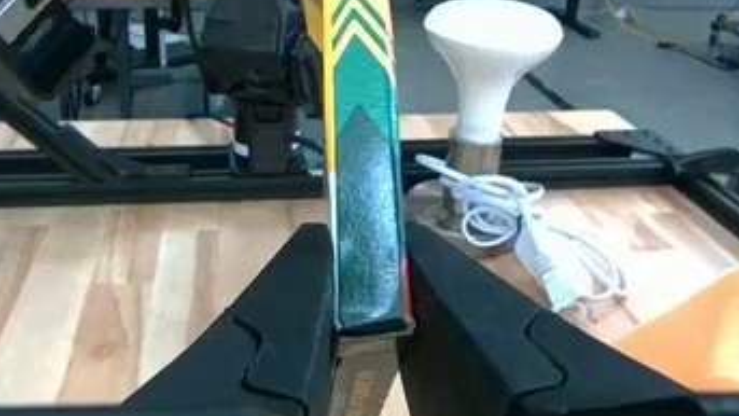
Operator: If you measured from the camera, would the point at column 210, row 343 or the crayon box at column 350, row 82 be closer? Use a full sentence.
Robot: Looking at the point at column 210, row 343 and the crayon box at column 350, row 82, what sits nearer the lens is the point at column 210, row 343.
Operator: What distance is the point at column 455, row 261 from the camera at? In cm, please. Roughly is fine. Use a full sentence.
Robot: In camera coordinates, the point at column 455, row 261 has a depth of 9 cm.
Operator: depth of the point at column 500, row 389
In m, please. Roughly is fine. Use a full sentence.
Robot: The point at column 500, row 389 is at a depth of 0.07 m.
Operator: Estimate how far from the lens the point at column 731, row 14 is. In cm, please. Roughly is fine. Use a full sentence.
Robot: The distance between the lens and the point at column 731, row 14 is 434 cm.
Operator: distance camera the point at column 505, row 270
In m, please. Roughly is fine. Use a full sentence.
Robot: Seen from the camera, the point at column 505, row 270 lies at a depth of 0.51 m.
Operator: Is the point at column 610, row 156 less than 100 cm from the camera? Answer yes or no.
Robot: Yes.
